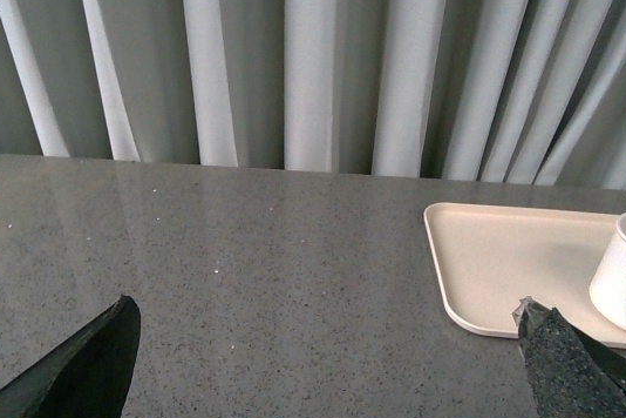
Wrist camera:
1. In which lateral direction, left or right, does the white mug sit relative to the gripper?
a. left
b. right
b
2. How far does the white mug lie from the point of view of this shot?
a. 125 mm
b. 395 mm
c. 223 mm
b
